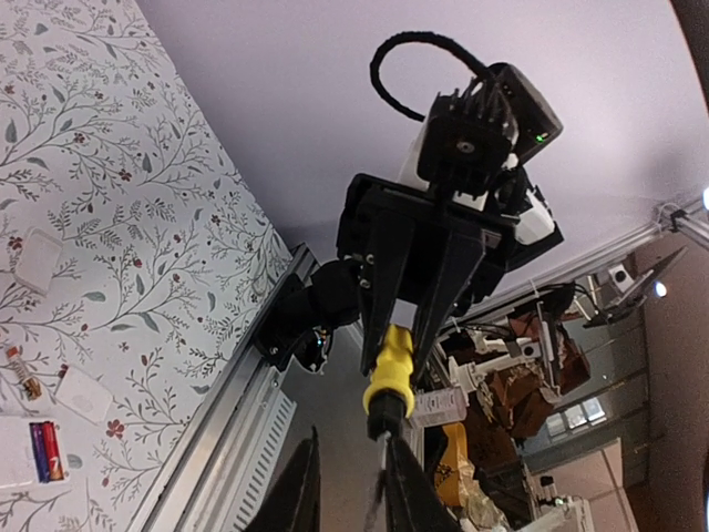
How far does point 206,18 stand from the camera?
589mm

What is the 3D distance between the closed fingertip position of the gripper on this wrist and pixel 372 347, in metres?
0.073

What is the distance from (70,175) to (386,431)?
0.396 m

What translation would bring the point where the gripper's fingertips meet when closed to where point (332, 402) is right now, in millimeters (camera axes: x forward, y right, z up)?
(506, -32, -184)

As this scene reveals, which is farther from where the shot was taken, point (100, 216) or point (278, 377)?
point (278, 377)

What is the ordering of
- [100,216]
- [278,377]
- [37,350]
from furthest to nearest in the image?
1. [278,377]
2. [100,216]
3. [37,350]

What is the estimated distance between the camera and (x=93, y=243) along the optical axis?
0.322m

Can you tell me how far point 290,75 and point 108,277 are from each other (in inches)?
18.86

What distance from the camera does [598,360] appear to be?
3.961 metres

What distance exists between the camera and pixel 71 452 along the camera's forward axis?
0.214m

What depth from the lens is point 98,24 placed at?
41.5 centimetres

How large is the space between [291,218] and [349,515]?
21.24 inches

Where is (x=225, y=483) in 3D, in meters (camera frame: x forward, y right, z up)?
(0.336, -0.133, -0.234)

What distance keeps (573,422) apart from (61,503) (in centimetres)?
532.6

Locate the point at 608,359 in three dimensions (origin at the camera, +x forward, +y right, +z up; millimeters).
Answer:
(3914, 3244, -1242)

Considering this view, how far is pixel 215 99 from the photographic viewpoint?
646 mm

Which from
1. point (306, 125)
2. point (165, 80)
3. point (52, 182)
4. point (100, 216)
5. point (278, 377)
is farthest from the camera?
point (306, 125)

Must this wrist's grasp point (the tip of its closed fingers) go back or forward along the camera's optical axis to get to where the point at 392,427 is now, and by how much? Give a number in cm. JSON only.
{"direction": "forward", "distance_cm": 2.2}

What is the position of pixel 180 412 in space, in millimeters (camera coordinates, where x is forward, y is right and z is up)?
(335, -174, -153)

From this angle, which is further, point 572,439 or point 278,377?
point 572,439

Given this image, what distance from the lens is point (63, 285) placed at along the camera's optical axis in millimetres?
273

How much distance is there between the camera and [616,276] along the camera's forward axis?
0.661 metres

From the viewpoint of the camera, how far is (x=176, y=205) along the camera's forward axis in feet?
1.520

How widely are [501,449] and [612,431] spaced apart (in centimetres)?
178.5

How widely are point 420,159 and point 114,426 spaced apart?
1.047 ft

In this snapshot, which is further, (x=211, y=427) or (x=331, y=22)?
(x=331, y=22)

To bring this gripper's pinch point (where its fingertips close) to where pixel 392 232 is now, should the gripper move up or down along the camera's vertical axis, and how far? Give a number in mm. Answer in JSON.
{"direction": "up", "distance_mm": 66}
